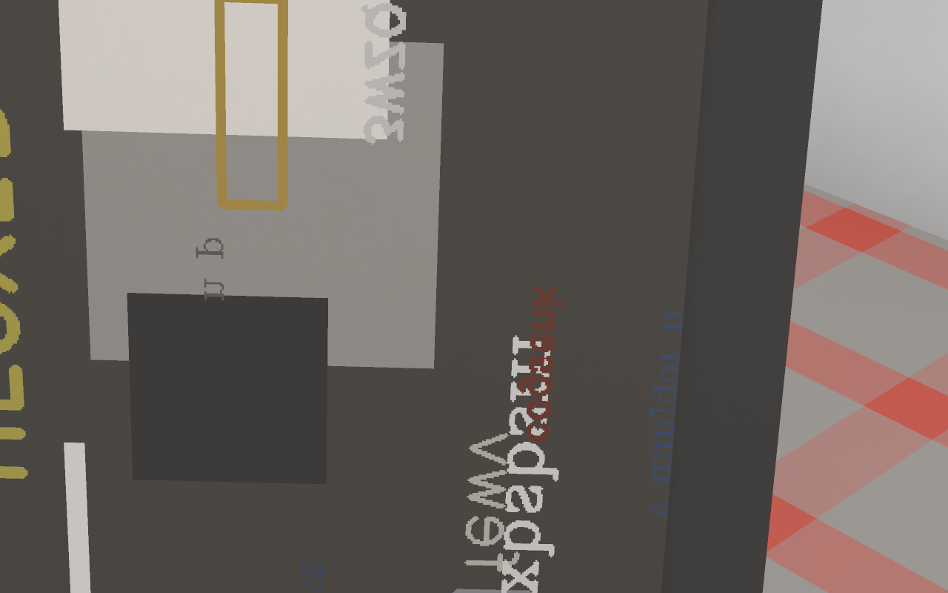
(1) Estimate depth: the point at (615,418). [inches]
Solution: 6.1 inches
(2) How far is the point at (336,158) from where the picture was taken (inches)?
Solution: 5.8 inches
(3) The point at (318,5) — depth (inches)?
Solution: 5.6 inches
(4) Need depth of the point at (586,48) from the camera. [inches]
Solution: 5.7 inches
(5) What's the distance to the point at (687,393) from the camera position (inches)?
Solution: 6.1 inches
